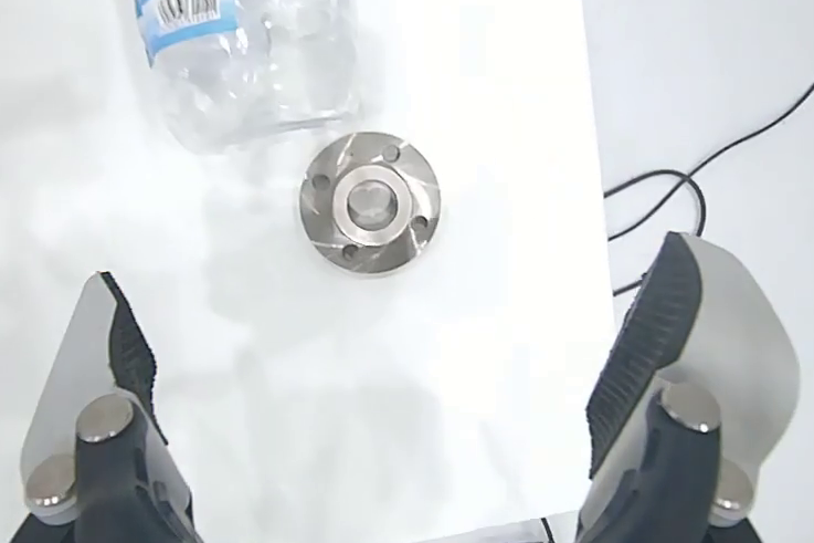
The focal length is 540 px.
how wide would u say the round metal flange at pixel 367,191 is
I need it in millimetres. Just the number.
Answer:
56
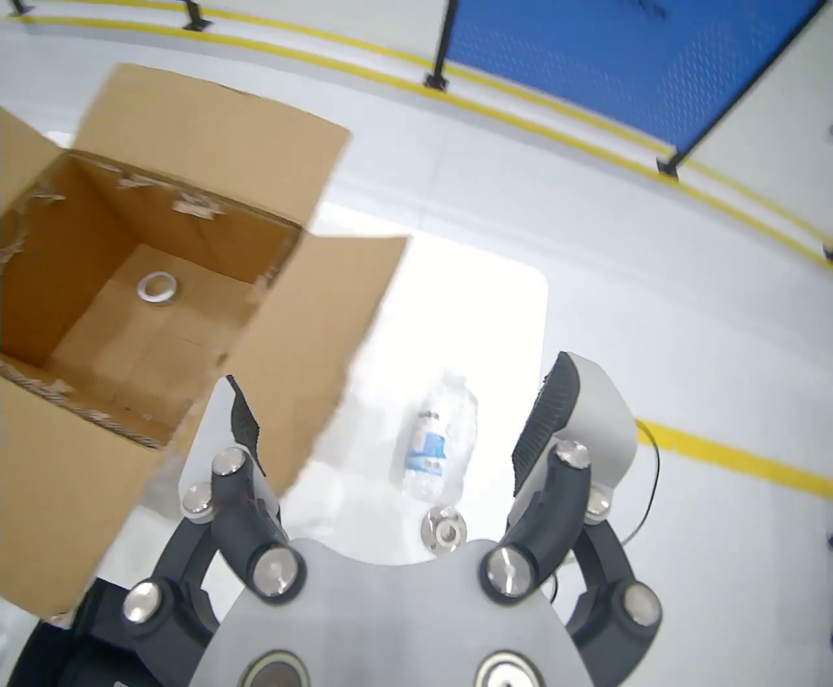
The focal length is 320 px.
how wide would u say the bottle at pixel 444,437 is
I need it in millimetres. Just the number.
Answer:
76
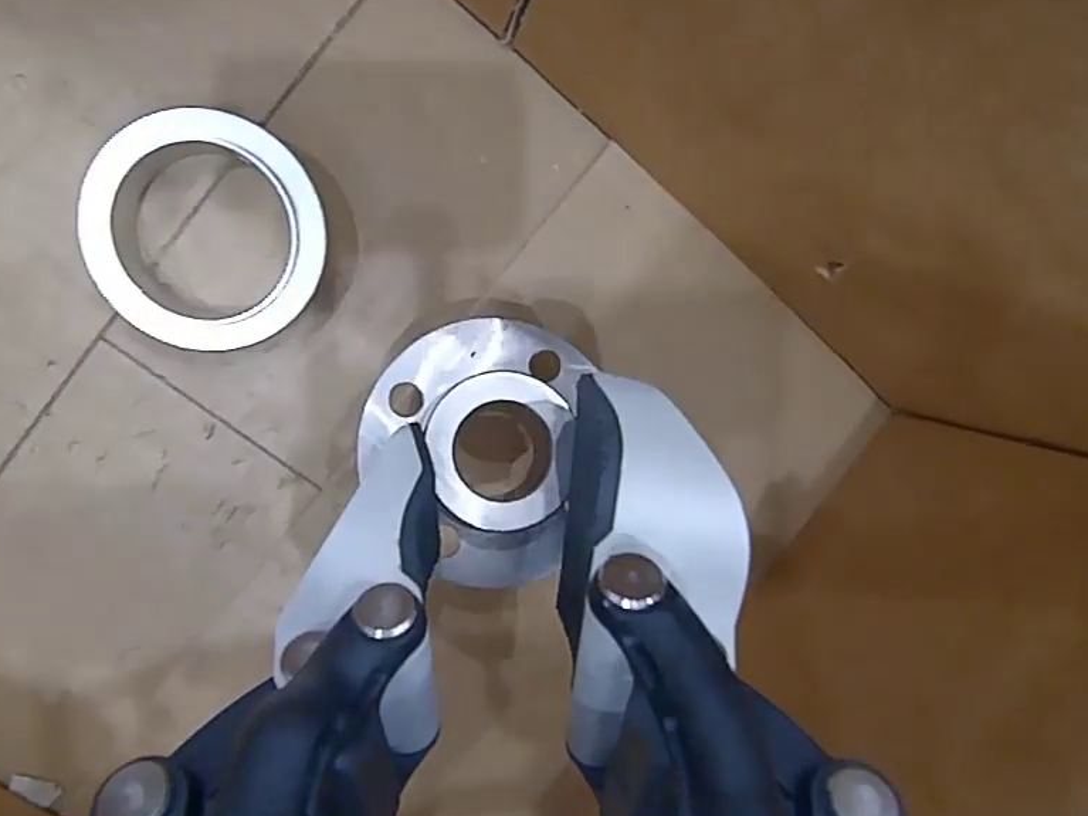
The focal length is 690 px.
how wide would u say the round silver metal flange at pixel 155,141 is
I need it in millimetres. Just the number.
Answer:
52
